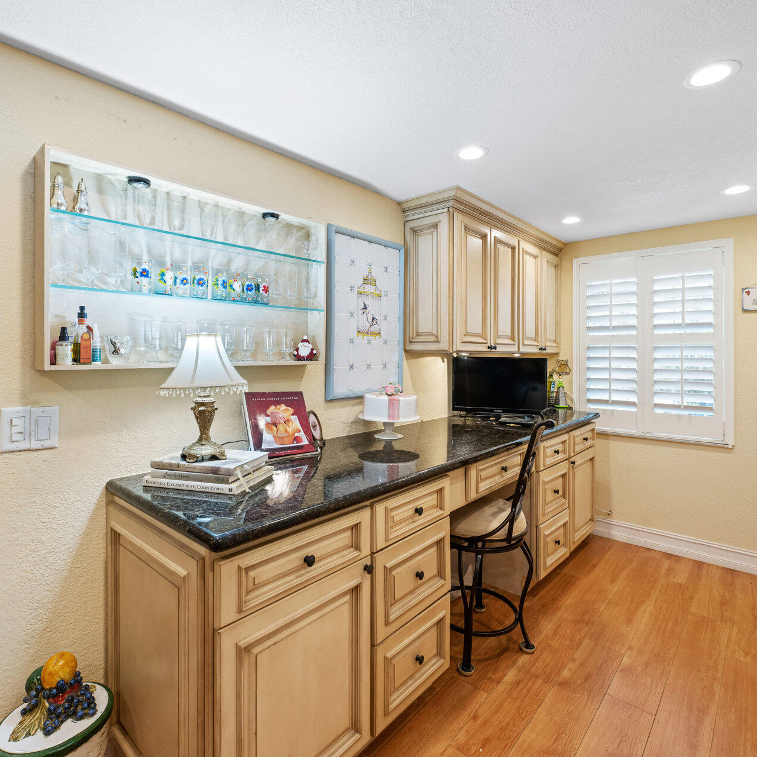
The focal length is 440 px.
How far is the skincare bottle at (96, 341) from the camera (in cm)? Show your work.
Endpoints: (96, 323), (96, 364)
Physical span ≈ 12.5 cm
Span in pixels = 364 - 323 = 41 px
Distance from the camera = focal length * physical span / span in pixels = 440 * 12.5 / 41 = 134.1 cm
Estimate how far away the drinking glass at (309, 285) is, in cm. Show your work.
Endpoints: (309, 263), (308, 307)
Physical span ≈ 20.2 cm
Span in pixels = sqrt((309 - 308)^2 + (307 - 263)^2) = 44 px
Distance from the camera = focal length * physical span / span in pixels = 440 * 20.2 / 44 = 202.0 cm
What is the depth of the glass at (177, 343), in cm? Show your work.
Endpoints: (176, 321), (175, 361)
Physical span ≈ 14.3 cm
Span in pixels = sqrt((176 - 175)^2 + (361 - 321)^2) = 40 px
Distance from the camera = focal length * physical span / span in pixels = 440 * 14.3 / 40 = 157.3 cm
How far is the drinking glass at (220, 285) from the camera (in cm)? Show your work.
Endpoints: (220, 266), (219, 299)
Physical span ≈ 12.7 cm
Span in pixels = sqrt((220 - 219)^2 + (299 - 266)^2) = 33 px
Distance from the camera = focal length * physical span / span in pixels = 440 * 12.7 / 33 = 169.3 cm
